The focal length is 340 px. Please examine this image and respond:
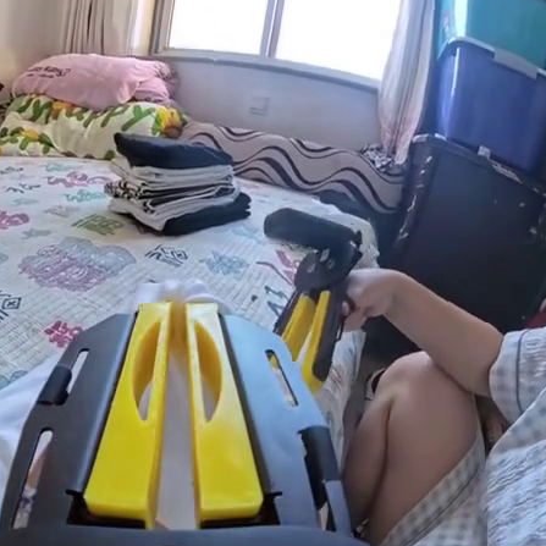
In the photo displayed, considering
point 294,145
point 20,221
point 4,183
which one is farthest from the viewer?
point 294,145

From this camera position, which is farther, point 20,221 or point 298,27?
point 298,27

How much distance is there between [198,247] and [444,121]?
1.011m

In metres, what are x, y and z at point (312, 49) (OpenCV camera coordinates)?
(0.281, -1.229, 1.712)

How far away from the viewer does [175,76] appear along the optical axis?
1.720 m

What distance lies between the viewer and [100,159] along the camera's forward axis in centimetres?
129.6

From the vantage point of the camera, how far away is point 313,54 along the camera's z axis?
1.723 m

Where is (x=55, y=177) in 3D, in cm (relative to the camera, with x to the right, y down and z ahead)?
(-67.4, -32.1, 91.6)

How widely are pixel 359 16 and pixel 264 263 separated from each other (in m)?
1.700

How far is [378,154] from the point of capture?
1501 mm

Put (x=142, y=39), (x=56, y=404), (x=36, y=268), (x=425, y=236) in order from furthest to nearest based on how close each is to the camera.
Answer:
(x=142, y=39) > (x=425, y=236) > (x=36, y=268) > (x=56, y=404)

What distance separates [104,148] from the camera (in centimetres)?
130.6

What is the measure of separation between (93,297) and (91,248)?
164mm

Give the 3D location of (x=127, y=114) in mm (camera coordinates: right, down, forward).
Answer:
(-610, -724, 1340)

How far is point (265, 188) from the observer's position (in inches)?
53.93

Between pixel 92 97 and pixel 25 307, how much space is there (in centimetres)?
144.1

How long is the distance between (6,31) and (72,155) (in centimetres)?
134.8

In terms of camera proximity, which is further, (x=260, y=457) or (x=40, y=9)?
(x=40, y=9)

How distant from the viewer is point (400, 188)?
136.1 cm

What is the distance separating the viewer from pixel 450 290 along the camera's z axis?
3.499 feet

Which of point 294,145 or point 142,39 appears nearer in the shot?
point 294,145

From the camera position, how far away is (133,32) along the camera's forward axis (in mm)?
1688

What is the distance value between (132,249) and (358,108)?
1472 mm
